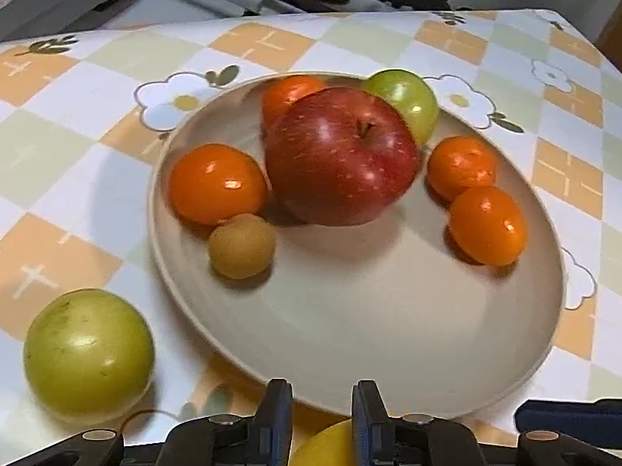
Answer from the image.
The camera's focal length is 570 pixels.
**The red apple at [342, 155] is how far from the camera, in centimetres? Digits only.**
22.6

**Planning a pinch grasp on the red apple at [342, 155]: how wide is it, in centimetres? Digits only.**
6.5

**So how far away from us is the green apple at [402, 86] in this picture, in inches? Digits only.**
11.1

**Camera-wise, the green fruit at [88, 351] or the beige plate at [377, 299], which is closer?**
green fruit

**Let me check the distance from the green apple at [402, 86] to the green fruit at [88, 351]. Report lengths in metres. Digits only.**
0.199

